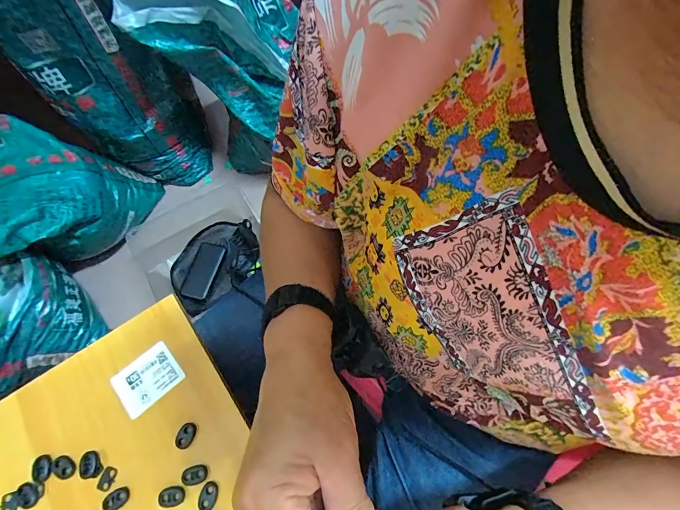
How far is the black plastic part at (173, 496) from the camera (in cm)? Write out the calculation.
Edge pixels: (158, 496), (185, 496)
Physical size across the line of sight ≈ 2.3 cm
Size in the image = 185 − 158 = 27 px
Focal length ≈ 340 px
Depth = focal length × physical size / size in the image = 340 × 2.3 / 27 = 29.0 cm
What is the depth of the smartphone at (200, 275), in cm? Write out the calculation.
Edge pixels: (214, 244), (189, 299)
Physical size across the line of sight ≈ 16.1 cm
Size in the image = √((214 − 189)² + (299 − 244)²) = 60 px
Depth = focal length × physical size / size in the image = 340 × 16.1 / 60 = 91.2 cm
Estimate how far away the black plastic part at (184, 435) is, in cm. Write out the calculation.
Edge pixels: (192, 422), (179, 449)
Physical size across the line of sight ≈ 2.8 cm
Size in the image = √((192 − 179)² + (449 − 422)²) = 30 px
Depth = focal length × physical size / size in the image = 340 × 2.8 / 30 = 31.7 cm
